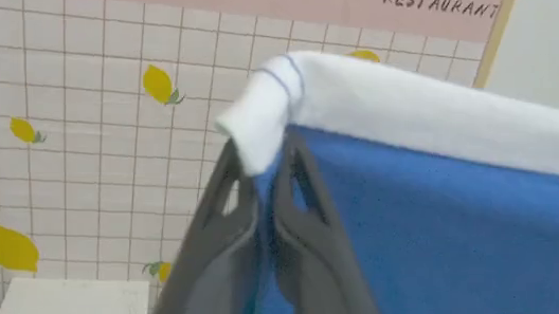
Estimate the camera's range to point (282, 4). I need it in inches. 26.0 in.
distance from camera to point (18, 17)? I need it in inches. 23.5 in.
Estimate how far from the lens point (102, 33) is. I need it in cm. 63.1 cm.
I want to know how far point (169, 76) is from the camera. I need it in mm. 678 mm.
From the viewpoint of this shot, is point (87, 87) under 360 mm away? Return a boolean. False
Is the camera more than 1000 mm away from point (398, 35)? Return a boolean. False
